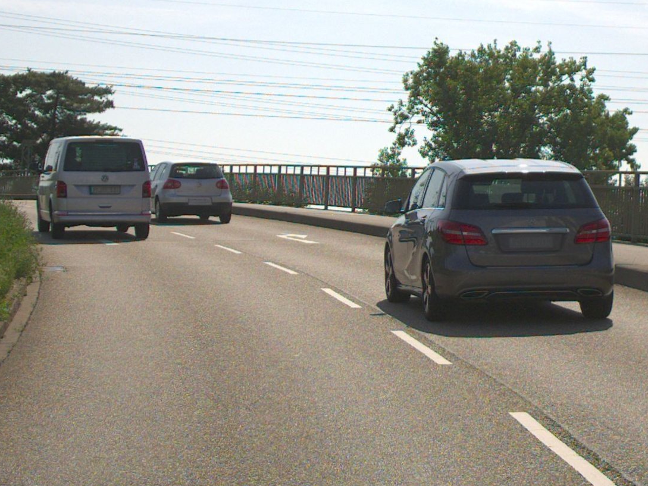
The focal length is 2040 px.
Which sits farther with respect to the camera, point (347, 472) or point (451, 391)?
point (451, 391)

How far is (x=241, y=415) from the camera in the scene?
41.6 ft

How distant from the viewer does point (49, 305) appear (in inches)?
860

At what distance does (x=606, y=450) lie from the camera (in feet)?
36.0

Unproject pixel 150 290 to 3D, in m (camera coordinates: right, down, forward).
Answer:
(-2.04, 0.56, 24.12)

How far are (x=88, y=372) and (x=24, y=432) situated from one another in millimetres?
3394

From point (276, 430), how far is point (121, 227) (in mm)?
26050

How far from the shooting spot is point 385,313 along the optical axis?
21.1 meters

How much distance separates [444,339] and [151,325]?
329cm

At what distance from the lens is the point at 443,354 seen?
16.6 meters

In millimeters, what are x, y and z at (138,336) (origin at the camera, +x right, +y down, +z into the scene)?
(-1654, 832, 18226)

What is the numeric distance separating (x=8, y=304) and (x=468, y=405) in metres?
6.49

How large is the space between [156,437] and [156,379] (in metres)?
3.04

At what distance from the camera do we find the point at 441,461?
423 inches

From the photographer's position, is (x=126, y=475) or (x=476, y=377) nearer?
(x=126, y=475)

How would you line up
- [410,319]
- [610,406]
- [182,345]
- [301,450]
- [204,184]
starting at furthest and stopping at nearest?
[204,184] > [410,319] > [182,345] > [610,406] > [301,450]

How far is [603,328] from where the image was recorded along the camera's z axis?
732 inches

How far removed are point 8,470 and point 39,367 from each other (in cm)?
532

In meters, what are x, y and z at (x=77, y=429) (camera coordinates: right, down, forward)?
(-1.46, 1.10, 12.11)

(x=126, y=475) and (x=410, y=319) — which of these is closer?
(x=126, y=475)

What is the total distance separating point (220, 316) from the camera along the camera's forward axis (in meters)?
20.4

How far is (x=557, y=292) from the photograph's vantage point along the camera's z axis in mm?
18048

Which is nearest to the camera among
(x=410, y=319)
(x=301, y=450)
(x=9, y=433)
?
(x=301, y=450)
